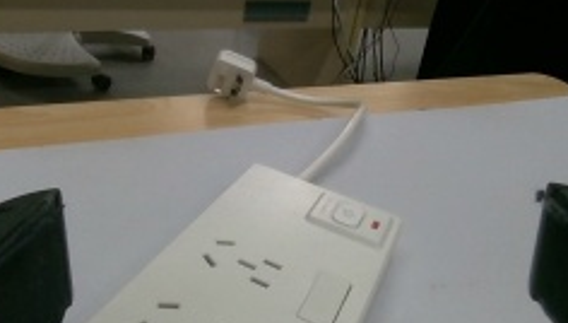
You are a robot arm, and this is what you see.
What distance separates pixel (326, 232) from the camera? 24.6 centimeters.
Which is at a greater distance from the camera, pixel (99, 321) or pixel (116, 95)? Looks like pixel (116, 95).
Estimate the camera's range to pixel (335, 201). Pixel (335, 201) sits about 26.7 centimeters away.
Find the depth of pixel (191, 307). It's 19.3 centimeters away.
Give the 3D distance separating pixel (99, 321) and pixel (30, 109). I'd say 25.6 centimeters.
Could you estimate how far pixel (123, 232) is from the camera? 25.6 centimeters or so.
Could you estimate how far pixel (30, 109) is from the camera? The camera is 38.1 centimeters from pixel (30, 109).
